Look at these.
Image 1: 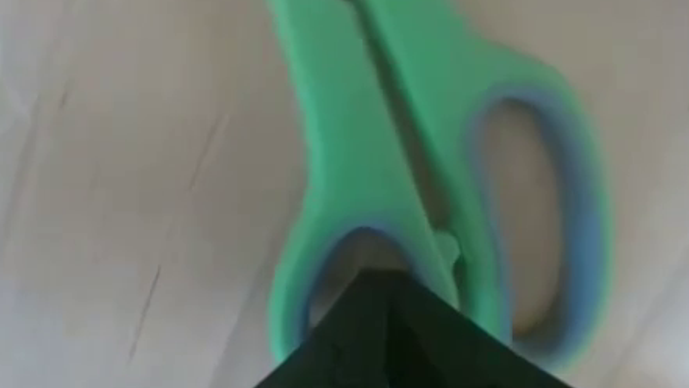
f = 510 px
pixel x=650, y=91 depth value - 11.0 centimeters
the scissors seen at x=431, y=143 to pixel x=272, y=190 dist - 3.4 centimeters
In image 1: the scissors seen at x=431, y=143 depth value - 10.7 centimeters
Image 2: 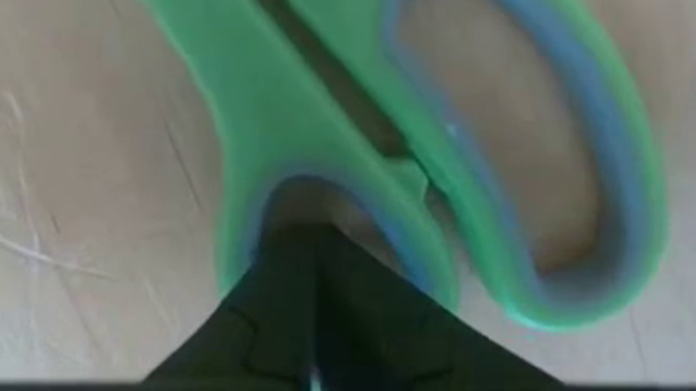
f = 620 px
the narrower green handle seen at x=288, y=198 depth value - 9.6 centimeters
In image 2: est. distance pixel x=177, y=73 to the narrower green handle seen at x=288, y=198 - 2.5 centimeters
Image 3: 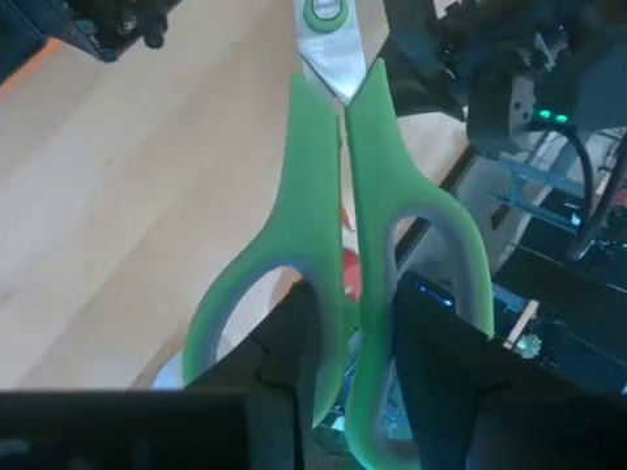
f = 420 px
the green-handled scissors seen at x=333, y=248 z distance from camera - 10.0 centimeters
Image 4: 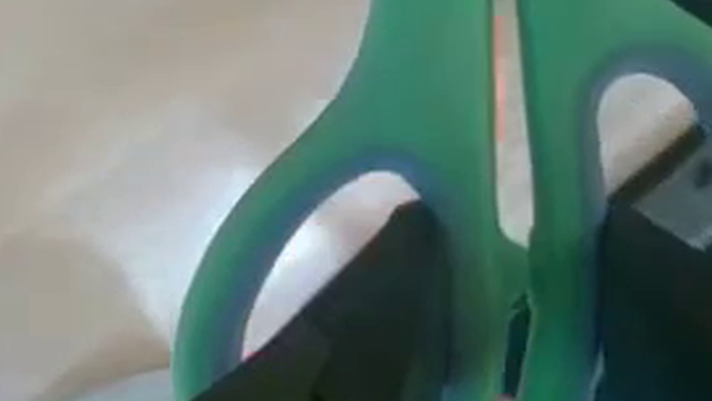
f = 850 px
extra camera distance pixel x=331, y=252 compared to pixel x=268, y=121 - 11.4 centimeters
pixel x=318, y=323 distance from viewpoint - 7.4 centimeters
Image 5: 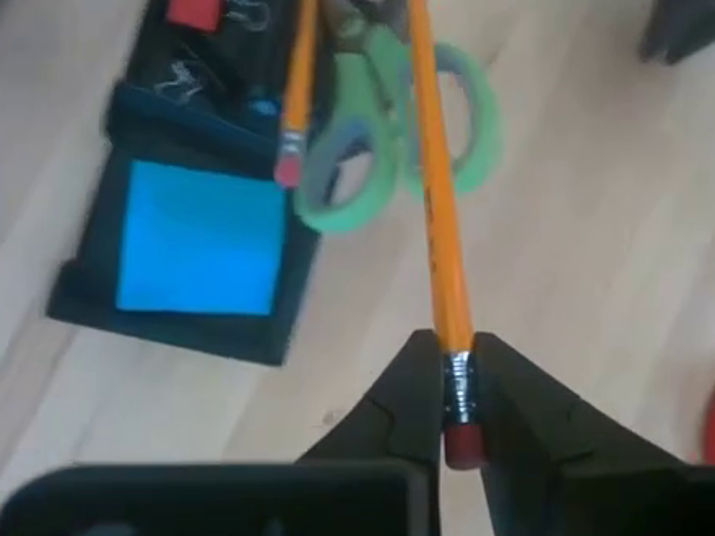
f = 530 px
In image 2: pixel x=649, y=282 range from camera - 10.6 centimeters
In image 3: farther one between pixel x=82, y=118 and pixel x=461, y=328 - Pixel x=82, y=118
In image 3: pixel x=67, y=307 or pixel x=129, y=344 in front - Pixel x=67, y=307
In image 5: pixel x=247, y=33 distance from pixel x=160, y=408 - 20.1 centimeters
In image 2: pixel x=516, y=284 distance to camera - 10.1 centimeters
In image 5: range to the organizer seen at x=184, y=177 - 28.3 centimeters
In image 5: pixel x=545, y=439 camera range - 6.2 centimeters
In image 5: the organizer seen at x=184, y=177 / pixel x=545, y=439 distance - 25.6 centimeters
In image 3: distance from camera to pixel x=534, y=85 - 27.8 centimeters
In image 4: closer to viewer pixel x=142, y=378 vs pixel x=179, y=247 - Pixel x=179, y=247
